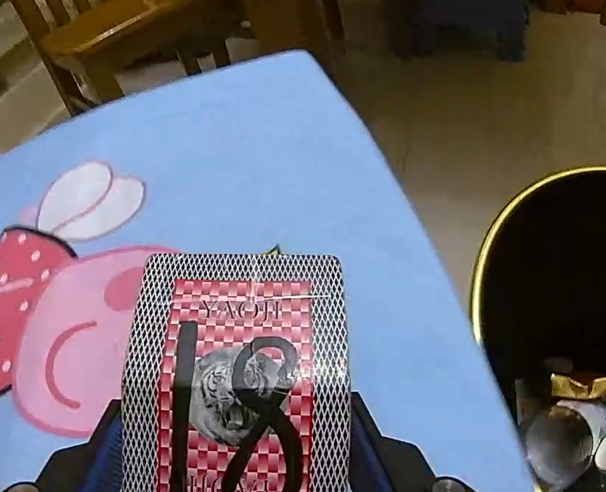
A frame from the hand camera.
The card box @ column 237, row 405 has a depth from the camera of 98 millimeters.
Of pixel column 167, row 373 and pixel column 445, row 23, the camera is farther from pixel column 445, row 23.
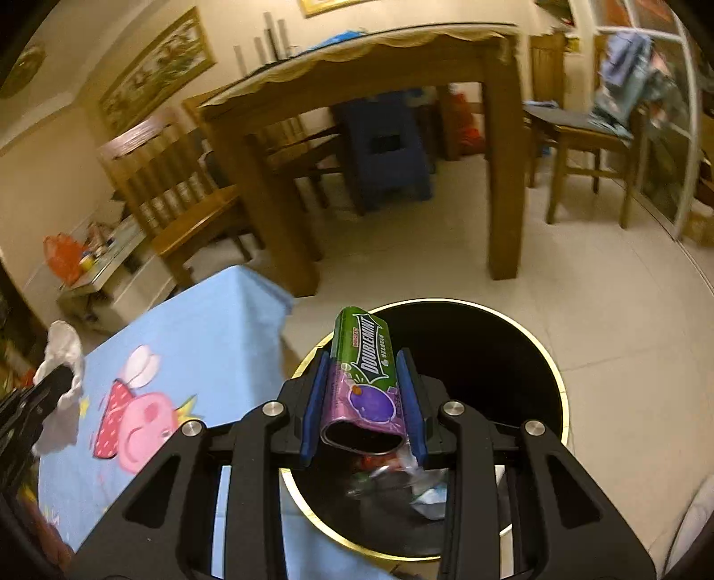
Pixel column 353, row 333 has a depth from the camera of 132 millimeters.
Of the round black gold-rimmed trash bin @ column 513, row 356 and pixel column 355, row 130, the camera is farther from pixel column 355, row 130.
